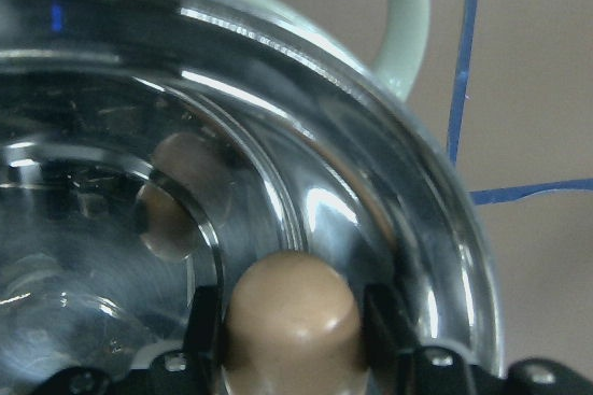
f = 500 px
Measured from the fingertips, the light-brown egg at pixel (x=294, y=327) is 3 centimetres away.
